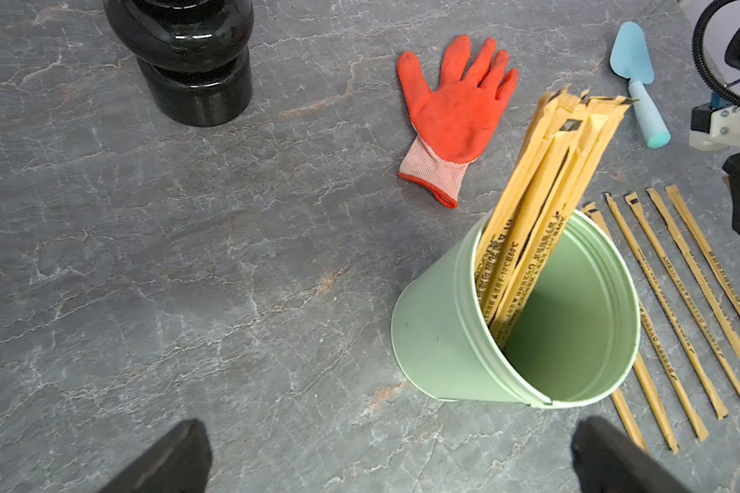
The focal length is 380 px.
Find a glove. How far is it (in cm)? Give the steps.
Pixel: (456, 114)
Opposite edges: (403, 89), (493, 134)
Size in the image = sqrt((493 - 403)**2 + (134 - 89)**2) = 101 px
Real size ~ 11.0 cm
Distance = focal length * real size / size in the image = 380 * 11.0 / 101 = 41.4 cm
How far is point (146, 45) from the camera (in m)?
0.275
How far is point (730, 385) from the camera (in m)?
0.397
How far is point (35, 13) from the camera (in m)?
0.358
